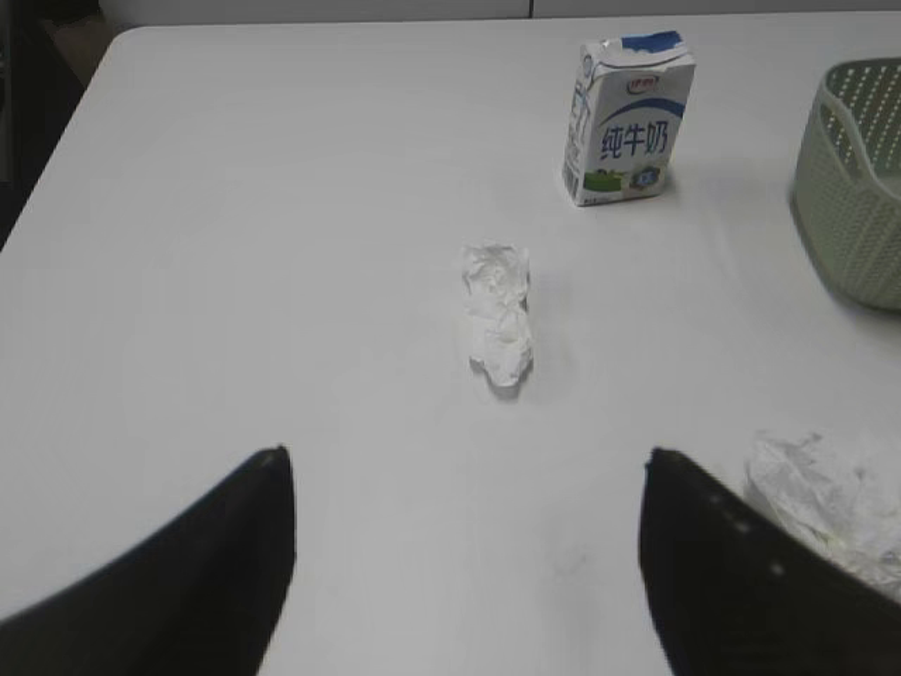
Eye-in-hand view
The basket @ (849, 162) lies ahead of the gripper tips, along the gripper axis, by 0.337 metres.
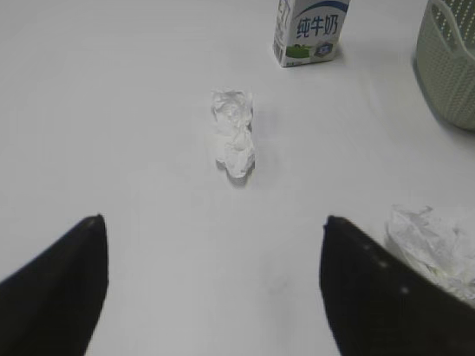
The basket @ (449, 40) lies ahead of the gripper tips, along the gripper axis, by 0.320 metres.
